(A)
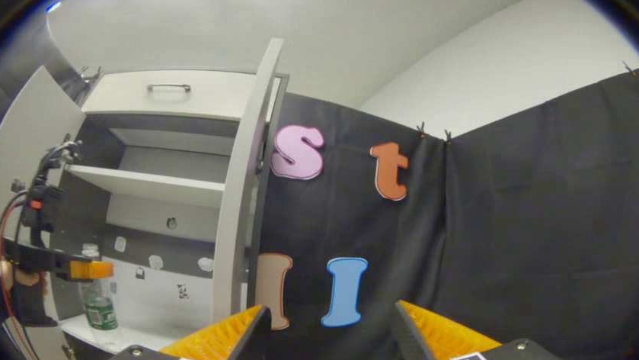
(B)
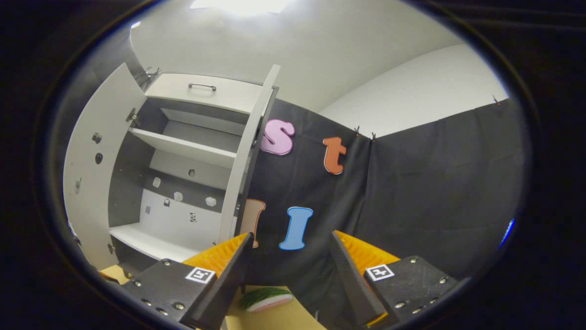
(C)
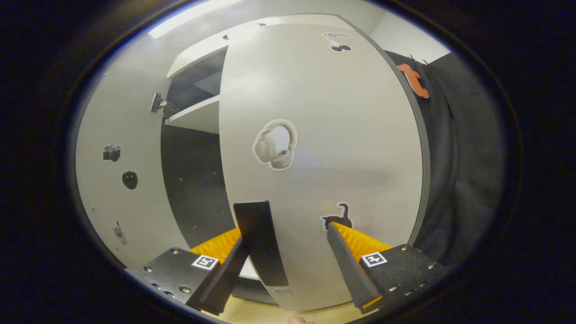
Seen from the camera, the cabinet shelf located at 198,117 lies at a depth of 293 millimetres.
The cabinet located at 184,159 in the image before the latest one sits 656 millimetres from the camera.
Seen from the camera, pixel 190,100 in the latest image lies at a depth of 331 millimetres.
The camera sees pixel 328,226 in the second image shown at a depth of 857 millimetres.
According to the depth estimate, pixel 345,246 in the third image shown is 90 millimetres from the camera.
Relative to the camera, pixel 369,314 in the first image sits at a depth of 758 millimetres.
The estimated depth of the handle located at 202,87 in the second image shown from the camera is 445 millimetres.
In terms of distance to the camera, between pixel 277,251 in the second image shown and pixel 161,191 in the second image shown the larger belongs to pixel 277,251 in the second image shown.
